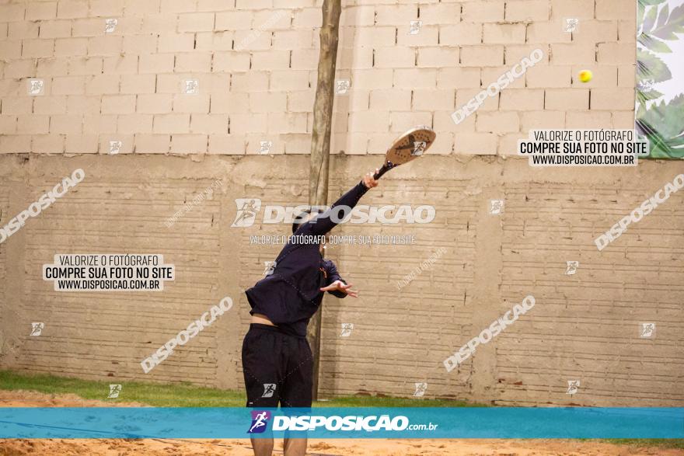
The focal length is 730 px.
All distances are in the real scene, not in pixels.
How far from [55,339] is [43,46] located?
484 centimetres

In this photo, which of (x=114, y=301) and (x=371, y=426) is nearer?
(x=371, y=426)

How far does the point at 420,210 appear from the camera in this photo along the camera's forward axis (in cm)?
1059

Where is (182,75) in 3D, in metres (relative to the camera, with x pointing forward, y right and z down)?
(11.61, -2.53, -2.41)

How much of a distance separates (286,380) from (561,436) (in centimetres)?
411

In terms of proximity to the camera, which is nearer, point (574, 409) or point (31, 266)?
point (574, 409)

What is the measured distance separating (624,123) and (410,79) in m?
3.03

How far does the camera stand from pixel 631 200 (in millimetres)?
9883

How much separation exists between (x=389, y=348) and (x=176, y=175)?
427cm

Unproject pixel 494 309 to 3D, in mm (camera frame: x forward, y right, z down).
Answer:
(10188, 2120, 1133)

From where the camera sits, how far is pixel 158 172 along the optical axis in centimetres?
1161

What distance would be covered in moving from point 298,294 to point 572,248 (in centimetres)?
547

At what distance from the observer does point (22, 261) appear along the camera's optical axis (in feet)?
39.5

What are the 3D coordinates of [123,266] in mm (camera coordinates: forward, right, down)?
(11617, -3464, 615)

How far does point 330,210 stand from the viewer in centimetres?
571

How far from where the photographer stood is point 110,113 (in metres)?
11.9

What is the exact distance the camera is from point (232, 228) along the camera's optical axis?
11.2 m

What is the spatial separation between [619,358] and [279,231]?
510 centimetres

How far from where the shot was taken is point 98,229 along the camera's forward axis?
11.8 meters

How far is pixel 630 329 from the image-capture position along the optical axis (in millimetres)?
9758
